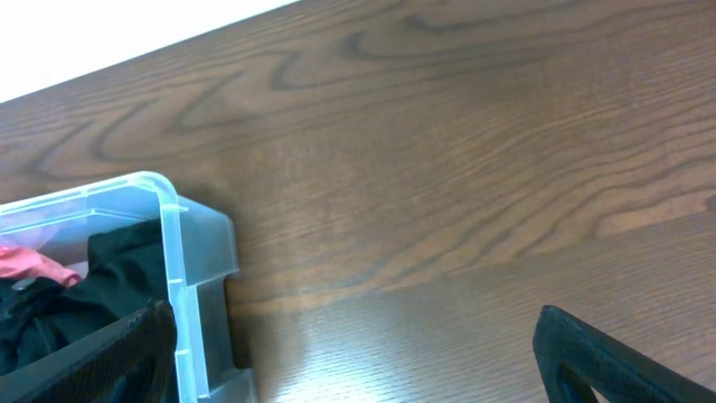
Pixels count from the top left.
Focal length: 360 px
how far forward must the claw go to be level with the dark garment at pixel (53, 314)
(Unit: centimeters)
roughly 21.8 cm
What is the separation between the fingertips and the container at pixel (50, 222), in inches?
roughly 13.4 in
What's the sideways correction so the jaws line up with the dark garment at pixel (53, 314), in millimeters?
317 mm left
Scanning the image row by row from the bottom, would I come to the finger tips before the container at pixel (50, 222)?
yes
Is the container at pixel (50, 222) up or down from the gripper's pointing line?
down
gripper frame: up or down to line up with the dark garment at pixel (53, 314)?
down
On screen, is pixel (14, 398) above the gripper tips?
no
